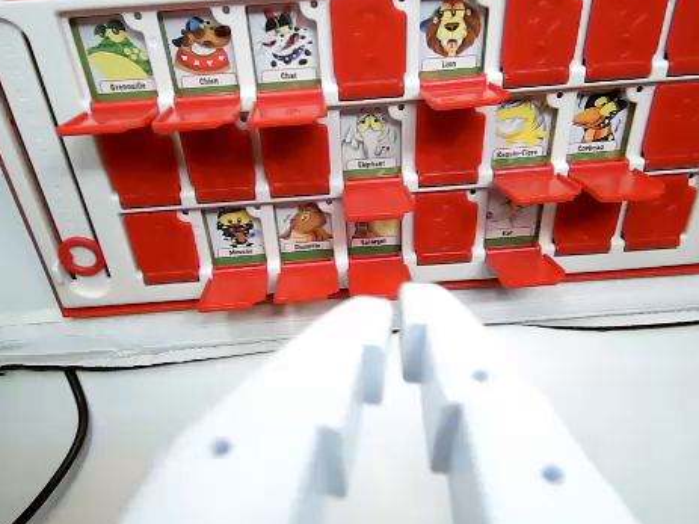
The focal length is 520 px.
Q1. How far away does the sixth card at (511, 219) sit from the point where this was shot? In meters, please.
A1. ~0.247 meters.

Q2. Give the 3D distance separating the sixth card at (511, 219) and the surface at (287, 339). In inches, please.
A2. ~4.8 inches.

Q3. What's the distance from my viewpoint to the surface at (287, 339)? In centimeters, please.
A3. ~26.1 centimeters.

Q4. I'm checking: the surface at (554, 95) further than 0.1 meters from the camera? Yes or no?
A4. Yes.

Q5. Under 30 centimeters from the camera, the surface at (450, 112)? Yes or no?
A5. Yes.

